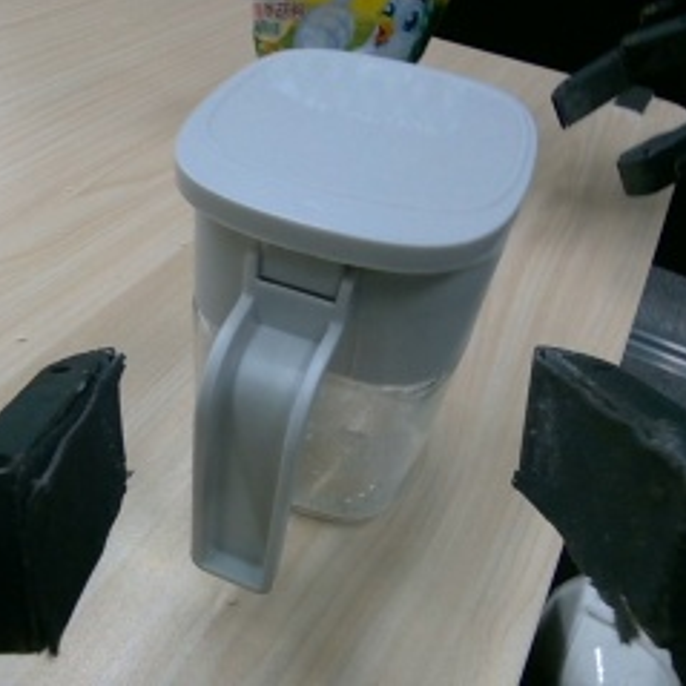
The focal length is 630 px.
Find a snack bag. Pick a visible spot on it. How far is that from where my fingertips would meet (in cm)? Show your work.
Where the fingertips would meet: at (328, 383), depth ≈ 11.4 cm
Snack bag: at (383, 27), depth ≈ 30.3 cm
Forward = object depth - fingertip depth = 30.3 - 11.4 = 18.9 cm
Right of the fingertips ≈ 4.3 cm
Down from the fingertips ≈ -16.1 cm
Distance = √(forward² + right² + down²) = √(18.9² + 4.3² + (-16.1)²) = 25.2 cm
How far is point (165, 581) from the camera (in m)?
0.181
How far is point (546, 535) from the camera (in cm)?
20.0
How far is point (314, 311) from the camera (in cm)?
12.4
